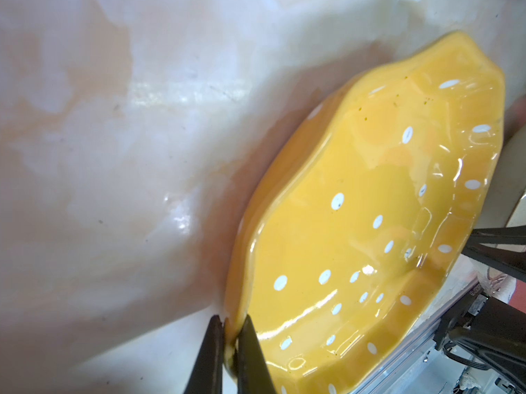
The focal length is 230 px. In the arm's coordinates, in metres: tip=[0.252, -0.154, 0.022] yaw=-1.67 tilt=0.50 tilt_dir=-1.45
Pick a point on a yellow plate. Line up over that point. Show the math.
Yellow plate: at (362, 212)
Where the gripper would land: (212, 302)
Error right in the picture ≈ 0.083 m
Error up in the picture ≈ 0.028 m
Picture right, in the arm's axes = (cos(yaw), sin(yaw)) = (cos(-1.67), sin(-1.67)) = (-0.099, -0.995)
Picture up, in the arm's axes = (-sin(yaw), cos(yaw)) = (0.995, -0.099)
Move = error right × picture right + error up × picture up = 0.083 × (-0.099, -0.995) + 0.028 × (0.995, -0.099) = (0.020, -0.085) m
Target = tip + move = (0.252, -0.154) + (0.020, -0.085) = (0.272, -0.239) m
Distance to move = √(0.020² + (-0.085)²) = 0.087 m
Already lined up (within 0.02 m)? 0.087 ≥ 0.02, so no
